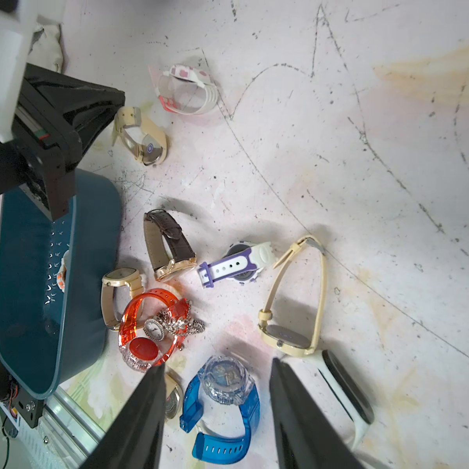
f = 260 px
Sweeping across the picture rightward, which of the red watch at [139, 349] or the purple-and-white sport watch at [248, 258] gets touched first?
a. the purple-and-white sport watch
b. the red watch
b
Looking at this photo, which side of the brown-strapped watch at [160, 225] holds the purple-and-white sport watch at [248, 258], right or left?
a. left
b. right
b
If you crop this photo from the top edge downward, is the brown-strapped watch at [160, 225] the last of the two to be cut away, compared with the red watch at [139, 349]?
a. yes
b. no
b
